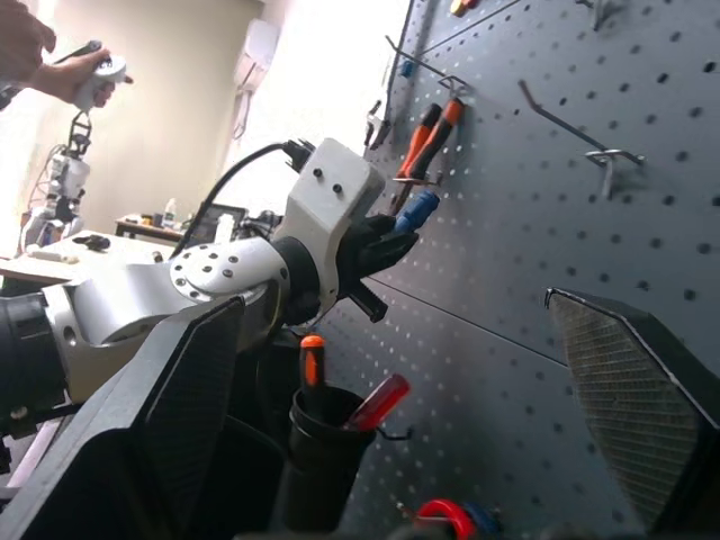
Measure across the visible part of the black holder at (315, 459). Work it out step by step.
Actual size ≈ 6.2 cm
Opposite edges: (288, 455), (357, 465)
Apparent size = √((357 - 288)² + (465 - 455)²) = 70 px
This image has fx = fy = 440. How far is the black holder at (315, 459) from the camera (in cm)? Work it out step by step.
Distance = focal length · actual size / apparent size = 440 · 6.2 / 70 = 39.0 cm
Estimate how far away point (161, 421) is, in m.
0.07
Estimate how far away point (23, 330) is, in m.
0.21
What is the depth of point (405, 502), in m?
0.39
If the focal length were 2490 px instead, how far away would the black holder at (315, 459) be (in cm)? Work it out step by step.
Distance = focal length · actual size / apparent size = 2490 · 6.2 / 70 = 220.5 cm
